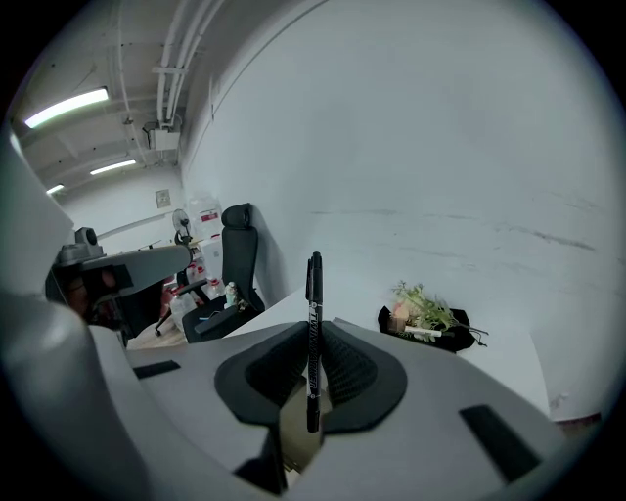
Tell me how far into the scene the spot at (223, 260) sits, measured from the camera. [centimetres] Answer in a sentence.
In this image, the depth of the spot at (223, 260) is roughly 110.0 cm.
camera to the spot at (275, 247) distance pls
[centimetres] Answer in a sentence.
In this image, the depth of the spot at (275, 247) is roughly 90.2 cm.
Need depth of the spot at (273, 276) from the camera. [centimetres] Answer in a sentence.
Along the camera's viewing axis, the spot at (273, 276) is 103.9 cm out.
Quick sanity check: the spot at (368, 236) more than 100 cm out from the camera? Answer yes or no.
No
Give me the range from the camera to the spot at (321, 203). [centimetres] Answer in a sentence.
Measured from the camera, the spot at (321, 203) is 58.2 cm away.
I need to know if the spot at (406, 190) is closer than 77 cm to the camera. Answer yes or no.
Yes
